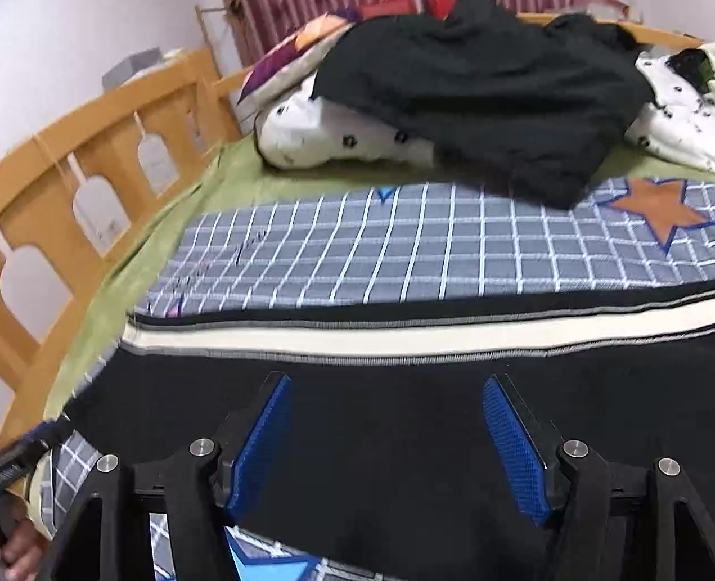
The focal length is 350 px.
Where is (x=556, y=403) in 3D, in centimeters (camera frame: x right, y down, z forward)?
(15.6, 9.1, 23.3)

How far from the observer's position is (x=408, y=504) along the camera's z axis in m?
0.222

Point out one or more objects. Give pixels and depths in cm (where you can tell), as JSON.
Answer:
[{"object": "wooden rail", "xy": [44, 176]}, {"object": "grey-blue checked blanket", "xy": [437, 243], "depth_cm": 43.5}, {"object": "black pants", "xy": [437, 413], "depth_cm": 26.5}, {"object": "green sheet", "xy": [178, 221], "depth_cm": 74.6}]

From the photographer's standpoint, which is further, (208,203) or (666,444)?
(208,203)

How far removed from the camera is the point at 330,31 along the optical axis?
0.587 metres

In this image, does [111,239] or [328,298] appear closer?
[328,298]

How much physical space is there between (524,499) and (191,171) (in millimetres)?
1128

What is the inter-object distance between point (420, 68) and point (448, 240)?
278 millimetres

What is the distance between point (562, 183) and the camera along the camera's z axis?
15.51 inches

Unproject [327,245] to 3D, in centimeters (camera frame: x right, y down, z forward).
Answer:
(-4.4, -6.5, 49.8)

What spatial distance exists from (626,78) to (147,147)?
3.544ft

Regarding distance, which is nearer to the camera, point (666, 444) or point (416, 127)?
point (666, 444)

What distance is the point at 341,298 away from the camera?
40.9cm

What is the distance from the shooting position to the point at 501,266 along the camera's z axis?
0.375 m

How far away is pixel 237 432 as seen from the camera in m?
0.082

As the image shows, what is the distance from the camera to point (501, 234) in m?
0.413

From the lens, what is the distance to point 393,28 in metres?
0.494

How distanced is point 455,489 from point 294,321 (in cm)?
24.7
